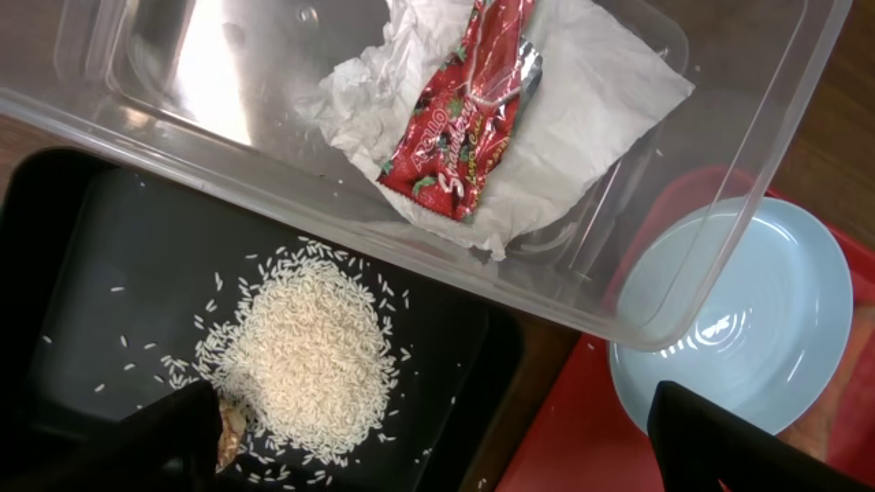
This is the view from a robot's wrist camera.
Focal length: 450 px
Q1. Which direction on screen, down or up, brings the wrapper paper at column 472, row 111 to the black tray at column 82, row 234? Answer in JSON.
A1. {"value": "down"}

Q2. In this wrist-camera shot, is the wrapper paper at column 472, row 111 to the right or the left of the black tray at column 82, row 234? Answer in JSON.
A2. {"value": "right"}

